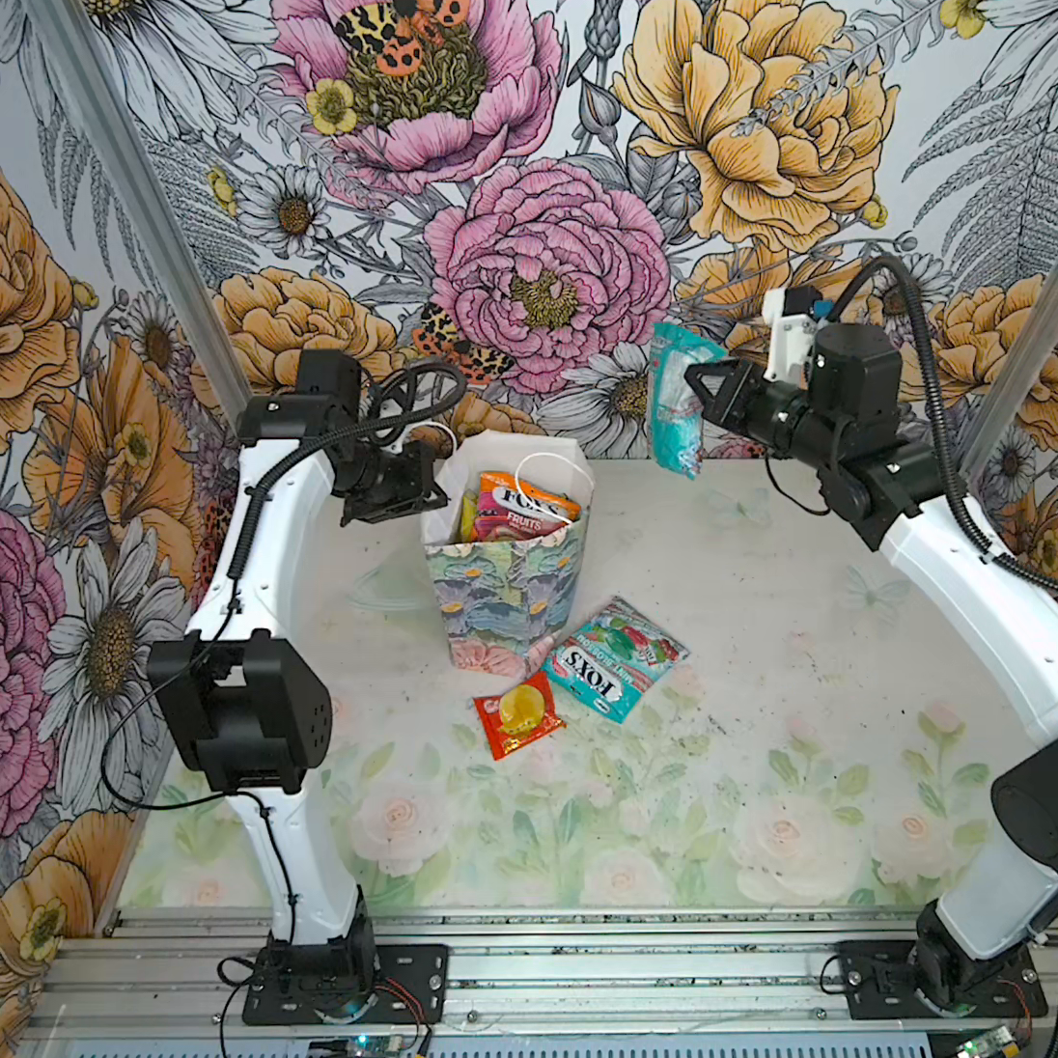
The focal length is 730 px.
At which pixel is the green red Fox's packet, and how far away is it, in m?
(612, 662), 0.968 m
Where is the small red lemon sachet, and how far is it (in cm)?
(513, 719), 93.9 cm
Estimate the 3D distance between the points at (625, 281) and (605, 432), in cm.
28.1
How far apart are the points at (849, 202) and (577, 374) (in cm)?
44.2
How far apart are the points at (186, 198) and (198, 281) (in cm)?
11.2
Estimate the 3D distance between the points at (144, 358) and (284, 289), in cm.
20.5
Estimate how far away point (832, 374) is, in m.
0.575
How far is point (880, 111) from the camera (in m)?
0.860
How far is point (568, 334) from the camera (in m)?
1.088
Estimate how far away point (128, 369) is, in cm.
90.2
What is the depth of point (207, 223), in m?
0.953
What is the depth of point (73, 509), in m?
0.804
